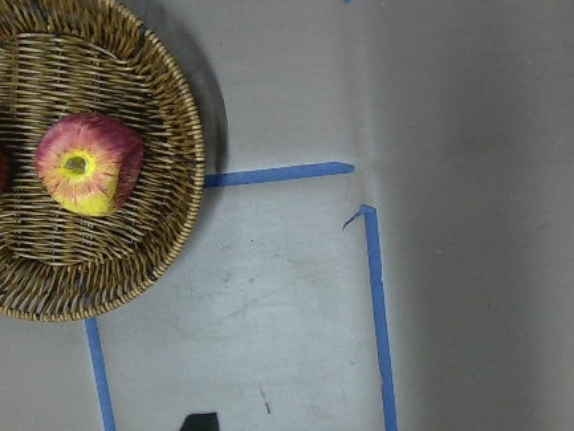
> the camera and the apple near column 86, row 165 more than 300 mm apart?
yep
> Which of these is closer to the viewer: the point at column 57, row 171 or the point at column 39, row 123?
point at column 57, row 171
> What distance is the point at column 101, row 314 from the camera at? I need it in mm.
527
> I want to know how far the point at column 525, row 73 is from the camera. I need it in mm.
442
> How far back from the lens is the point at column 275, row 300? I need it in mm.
505
